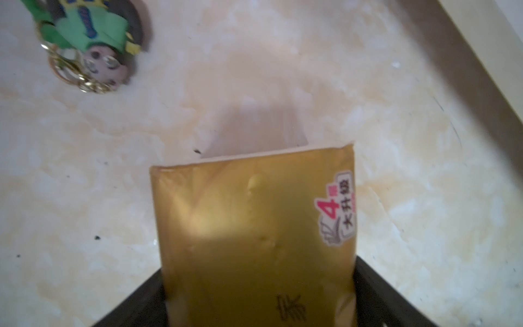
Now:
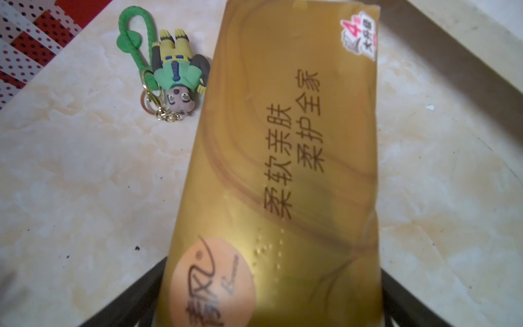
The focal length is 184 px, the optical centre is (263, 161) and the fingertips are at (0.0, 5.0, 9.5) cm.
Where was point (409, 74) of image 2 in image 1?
[380, 22]
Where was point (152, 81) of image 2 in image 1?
[57, 36]
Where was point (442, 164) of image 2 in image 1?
[397, 126]
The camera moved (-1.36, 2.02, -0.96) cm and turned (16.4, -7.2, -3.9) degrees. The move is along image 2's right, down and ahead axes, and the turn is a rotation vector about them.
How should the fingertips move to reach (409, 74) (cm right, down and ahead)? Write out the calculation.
In image 1: (380, 22)
Lens distortion: small
With the camera's turn undone = (380, 22) rotated by (-16.4, 7.2, 3.9) degrees = (401, 92)
Shift in y = 92 - 74 = 18 px
Pixels from centre = 92 - 161 = -69 px
Depth = (focal length * move down - pixels from centre * move ahead) / shift = (184 * 2.02 - (-69) * (-0.96)) / 18 = (371.68 - 66.24) / 18 = 305.44 / 18 = 17.0 cm
Right of the camera: about 13.6 cm
Down from the camera: about -7.6 cm
From the fingertips = (right, down, depth) - fingertips = (13.6, -7.6, 17.0) - (0.0, 5.0, 9.5) = (13.6, -12.6, 7.5) cm
Between the fingers? no
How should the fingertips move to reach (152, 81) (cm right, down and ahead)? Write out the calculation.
In image 1: (57, 36)
Lens distortion: small, but non-square pixels can throw off triangulation
Estimated depth: about 15.6 cm
Right of the camera: about -9.5 cm
Down from the camera: about -6.3 cm
From the fingertips = (right, down, depth) - fingertips = (-9.5, -6.3, 15.6) - (0.0, 5.0, 9.5) = (-9.5, -11.3, 6.1) cm
Between the fingers? no
